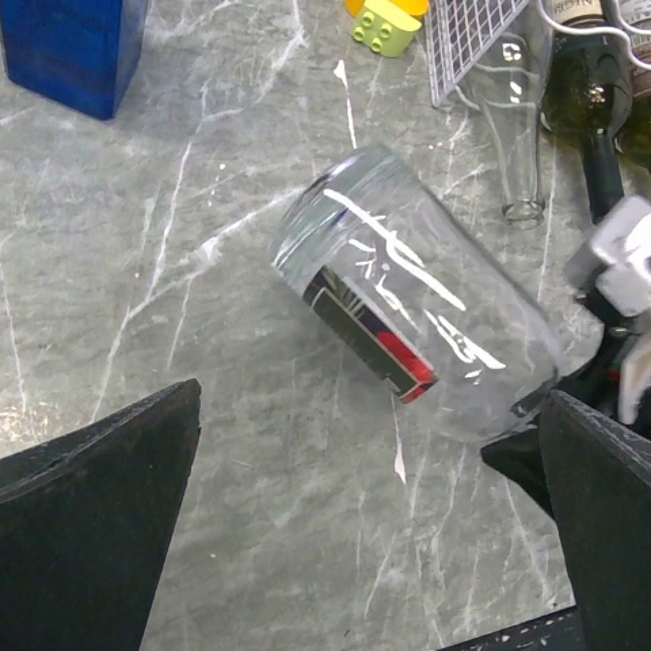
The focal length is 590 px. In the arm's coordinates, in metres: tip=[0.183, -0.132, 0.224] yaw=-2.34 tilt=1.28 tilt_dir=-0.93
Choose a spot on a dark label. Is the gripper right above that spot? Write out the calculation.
Dark label: pixel (332, 299)
Going straight down, the gripper lands at: (199, 476)
Offset right in the image ≈ 0.035 m
Offset up in the image ≈ 0.078 m
Image right, in the arm's axes = (cos(yaw), sin(yaw)) = (cos(-2.34), sin(-2.34)) = (-0.696, -0.718)
Image up, in the arm's axes = (-sin(yaw), cos(yaw)) = (0.718, -0.696)
Move = offset right * image right + offset up * image up = 0.035 * (-0.696, -0.718) + 0.078 * (0.718, -0.696) = (0.032, -0.079) m
Target = tip + move = (0.183, -0.132) + (0.032, -0.079) = (0.215, -0.211) m
Length of the move = sqrt(0.032^2 + (-0.079)^2) = 0.085 m
Lined up (within 0.02 m)? 0.085 >= 0.02, so no
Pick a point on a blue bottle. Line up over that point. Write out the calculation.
Blue bottle: pixel (72, 40)
Going straight down, the gripper lands at: (199, 476)
Offset right in the image ≈ -0.104 m
Offset up in the image ≈ 0.210 m
Image right, in the arm's axes = (cos(yaw), sin(yaw)) = (cos(-2.34), sin(-2.34)) = (-0.696, -0.718)
Image up, in the arm's axes = (-sin(yaw), cos(yaw)) = (0.718, -0.696)
Move = offset right * image right + offset up * image up = -0.104 * (-0.696, -0.718) + 0.210 * (0.718, -0.696) = (0.223, -0.071) m
Target = tip + move = (0.183, -0.132) + (0.223, -0.071) = (0.406, -0.203) m
Length of the move = sqrt(0.223^2 + (-0.071)^2) = 0.234 m
Lined up before the move (within 0.02 m)? 0.234 >= 0.02, so no
